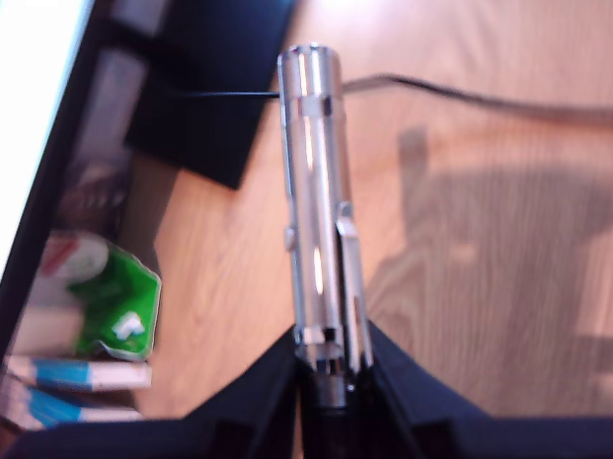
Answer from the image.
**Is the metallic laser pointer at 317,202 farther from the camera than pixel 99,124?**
no

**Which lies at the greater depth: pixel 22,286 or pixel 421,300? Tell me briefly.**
I think pixel 22,286.

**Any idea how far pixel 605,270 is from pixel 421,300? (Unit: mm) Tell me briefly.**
It comes to 89 mm.

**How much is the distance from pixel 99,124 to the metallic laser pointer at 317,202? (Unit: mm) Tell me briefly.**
Close to 406 mm.

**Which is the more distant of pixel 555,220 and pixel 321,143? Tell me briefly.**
Pixel 555,220 is more distant.

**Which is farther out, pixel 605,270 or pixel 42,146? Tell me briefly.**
The more distant is pixel 42,146.

